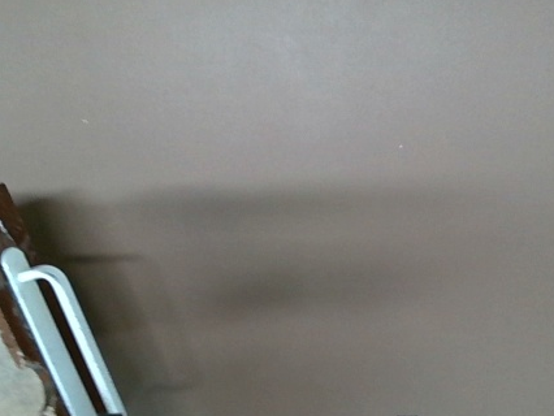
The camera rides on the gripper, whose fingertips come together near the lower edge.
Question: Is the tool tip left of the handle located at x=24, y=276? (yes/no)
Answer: no

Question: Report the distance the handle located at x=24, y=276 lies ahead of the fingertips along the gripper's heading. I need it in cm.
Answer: about 25.0 cm

